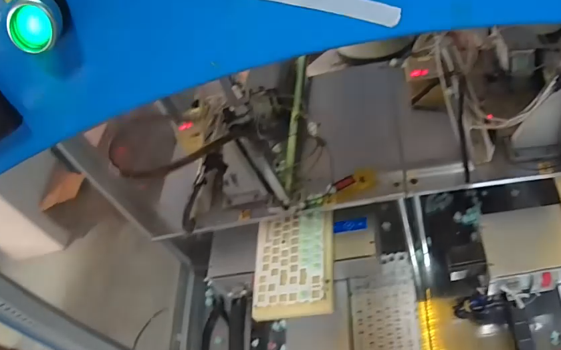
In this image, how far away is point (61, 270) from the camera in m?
2.208

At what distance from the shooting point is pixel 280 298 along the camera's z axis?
2.293 feet

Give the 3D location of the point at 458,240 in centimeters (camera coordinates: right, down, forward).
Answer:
(40.2, 14.5, 86.0)

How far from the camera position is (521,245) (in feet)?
2.019

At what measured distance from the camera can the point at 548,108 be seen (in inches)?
23.44

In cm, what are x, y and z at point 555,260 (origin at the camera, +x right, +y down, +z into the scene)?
(46.9, 13.8, 58.2)

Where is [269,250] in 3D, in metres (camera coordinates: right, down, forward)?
(-0.022, 0.140, 0.768)

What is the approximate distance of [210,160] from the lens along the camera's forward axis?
2.075ft

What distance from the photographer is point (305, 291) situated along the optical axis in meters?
0.686

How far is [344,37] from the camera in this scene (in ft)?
0.525

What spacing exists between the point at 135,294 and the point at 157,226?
1.194 meters

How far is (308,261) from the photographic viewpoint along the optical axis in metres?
0.722

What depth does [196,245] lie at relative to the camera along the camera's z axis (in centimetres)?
105.1

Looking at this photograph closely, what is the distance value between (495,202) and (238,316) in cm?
65.4
